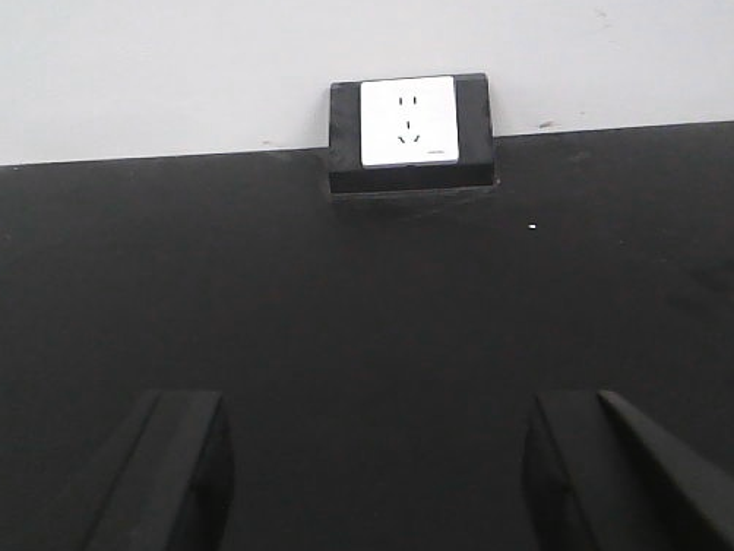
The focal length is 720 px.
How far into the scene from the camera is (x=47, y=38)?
67.0cm

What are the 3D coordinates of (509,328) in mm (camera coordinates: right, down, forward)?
(100, 37, 504)

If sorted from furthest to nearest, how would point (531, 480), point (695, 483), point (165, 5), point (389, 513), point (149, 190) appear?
point (149, 190) > point (165, 5) > point (389, 513) > point (531, 480) > point (695, 483)

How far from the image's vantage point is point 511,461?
0.42 metres

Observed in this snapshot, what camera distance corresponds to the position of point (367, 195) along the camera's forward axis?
2.135 ft

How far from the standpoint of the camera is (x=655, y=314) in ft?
1.64

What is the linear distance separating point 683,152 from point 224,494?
64.1 cm

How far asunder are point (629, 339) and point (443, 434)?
0.15m

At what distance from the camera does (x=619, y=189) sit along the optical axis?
620 millimetres

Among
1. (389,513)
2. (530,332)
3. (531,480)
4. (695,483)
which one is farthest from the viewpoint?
(530,332)

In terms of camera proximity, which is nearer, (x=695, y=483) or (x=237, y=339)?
(x=695, y=483)

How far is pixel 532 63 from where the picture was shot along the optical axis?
0.66m

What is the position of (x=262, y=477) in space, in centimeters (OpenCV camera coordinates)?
(-6.1, 11.8, 43.0)

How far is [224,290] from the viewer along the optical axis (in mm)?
569

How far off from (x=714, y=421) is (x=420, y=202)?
30.1 cm

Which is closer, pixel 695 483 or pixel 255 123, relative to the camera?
pixel 695 483

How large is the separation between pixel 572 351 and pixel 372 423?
0.14 metres

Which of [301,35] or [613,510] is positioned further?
[301,35]

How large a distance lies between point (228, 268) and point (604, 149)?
36.1 centimetres

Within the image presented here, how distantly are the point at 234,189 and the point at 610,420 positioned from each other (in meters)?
0.60

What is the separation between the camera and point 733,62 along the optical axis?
25.76 inches

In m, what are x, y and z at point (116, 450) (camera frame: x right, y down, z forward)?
(-0.034, 0.024, 0.099)

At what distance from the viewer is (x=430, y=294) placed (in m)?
0.54
